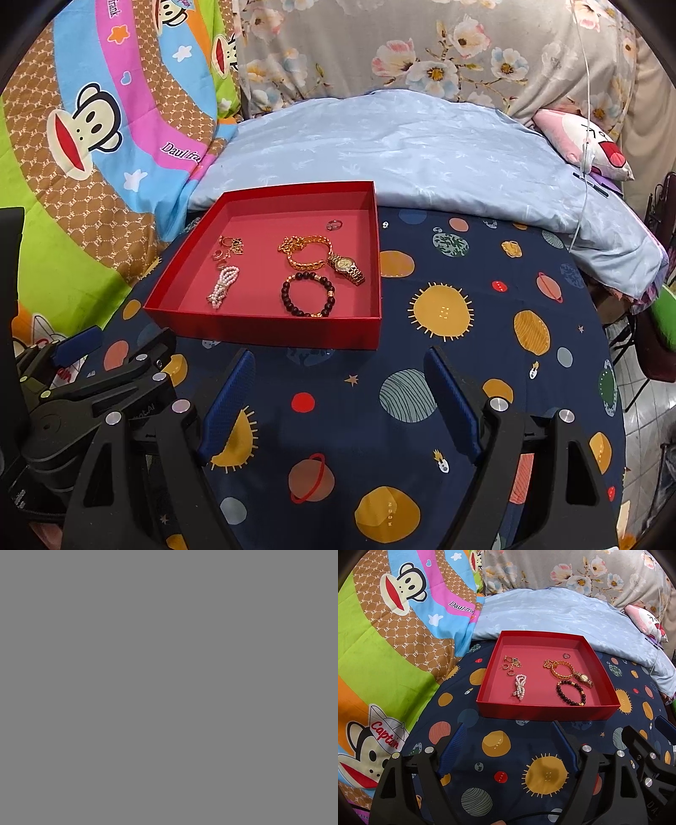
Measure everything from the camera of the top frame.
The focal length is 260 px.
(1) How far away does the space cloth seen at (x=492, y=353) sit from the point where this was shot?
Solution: The space cloth seen at (x=492, y=353) sits about 8 in away.
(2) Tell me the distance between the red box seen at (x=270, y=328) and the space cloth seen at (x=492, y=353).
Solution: About 8 in.
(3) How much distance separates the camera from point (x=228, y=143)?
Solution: Depth: 24 in.
